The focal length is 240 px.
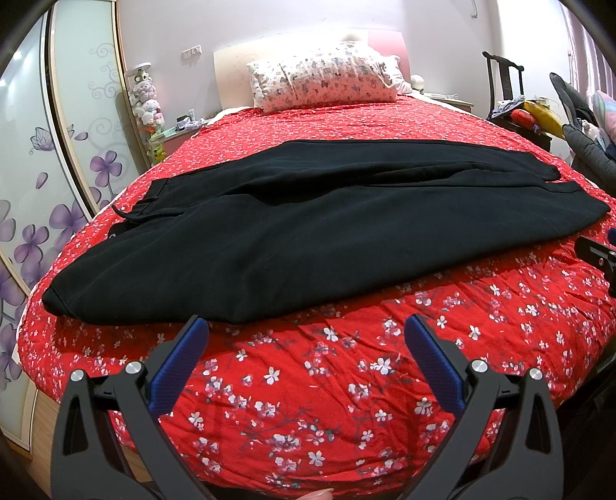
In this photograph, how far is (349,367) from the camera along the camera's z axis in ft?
0.392

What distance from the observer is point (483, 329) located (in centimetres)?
11.4

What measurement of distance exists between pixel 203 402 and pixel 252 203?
0.210m

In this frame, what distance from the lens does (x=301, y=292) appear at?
148 millimetres

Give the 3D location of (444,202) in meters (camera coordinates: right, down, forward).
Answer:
(0.151, -0.055, 0.226)

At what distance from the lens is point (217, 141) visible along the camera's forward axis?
2.369 feet

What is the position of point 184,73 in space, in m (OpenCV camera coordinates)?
(-0.996, -1.450, 1.314)

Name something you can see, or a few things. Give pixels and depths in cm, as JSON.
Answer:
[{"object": "red flowered bedspread", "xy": [308, 385], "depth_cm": 11.5}]

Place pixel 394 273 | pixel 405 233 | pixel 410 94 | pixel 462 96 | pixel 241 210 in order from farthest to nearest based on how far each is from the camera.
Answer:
pixel 462 96
pixel 410 94
pixel 241 210
pixel 405 233
pixel 394 273

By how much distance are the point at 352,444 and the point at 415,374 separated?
51 mm

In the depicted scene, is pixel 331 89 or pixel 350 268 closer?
pixel 350 268

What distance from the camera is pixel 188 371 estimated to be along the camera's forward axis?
8.3cm

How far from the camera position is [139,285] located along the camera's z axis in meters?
0.148

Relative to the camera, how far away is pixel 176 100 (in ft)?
4.741

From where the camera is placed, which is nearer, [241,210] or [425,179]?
[241,210]

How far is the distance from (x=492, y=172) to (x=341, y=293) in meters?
0.343

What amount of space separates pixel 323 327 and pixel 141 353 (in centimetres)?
14.3

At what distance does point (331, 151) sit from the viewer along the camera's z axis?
1.236 feet
